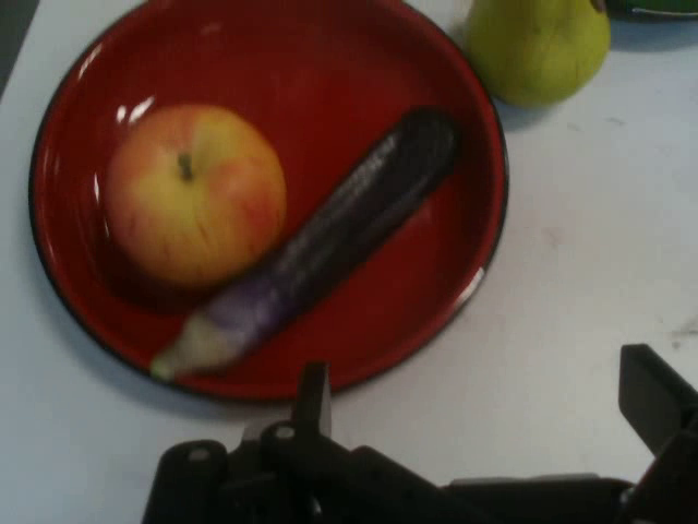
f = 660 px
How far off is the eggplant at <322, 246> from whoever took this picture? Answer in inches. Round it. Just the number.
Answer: 13
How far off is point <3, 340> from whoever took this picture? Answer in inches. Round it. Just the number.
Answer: 13
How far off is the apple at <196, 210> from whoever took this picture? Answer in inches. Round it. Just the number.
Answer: 11
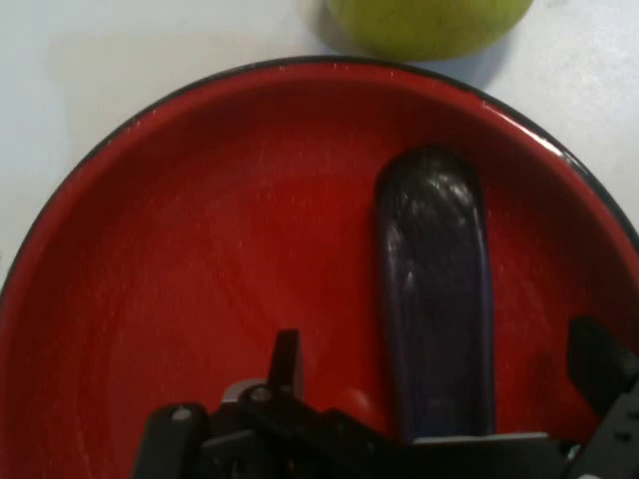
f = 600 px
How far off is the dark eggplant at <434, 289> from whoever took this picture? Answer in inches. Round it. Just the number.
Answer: 8
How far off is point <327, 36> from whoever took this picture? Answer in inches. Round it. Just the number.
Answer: 10
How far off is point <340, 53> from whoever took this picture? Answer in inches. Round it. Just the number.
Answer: 10
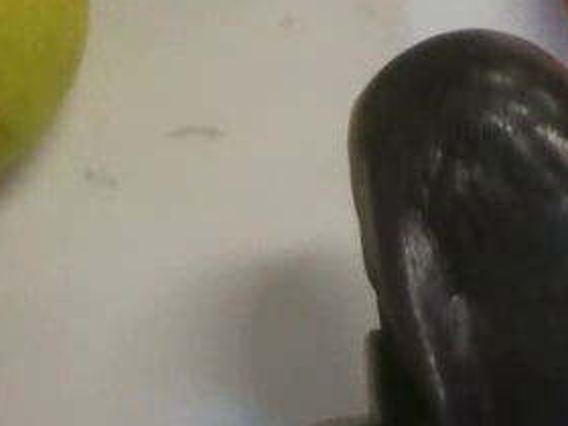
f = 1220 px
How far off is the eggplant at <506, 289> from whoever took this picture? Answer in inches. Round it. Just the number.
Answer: 6
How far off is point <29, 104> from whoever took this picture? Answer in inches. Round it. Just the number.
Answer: 10
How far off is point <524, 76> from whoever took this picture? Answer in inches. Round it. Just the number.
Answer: 7
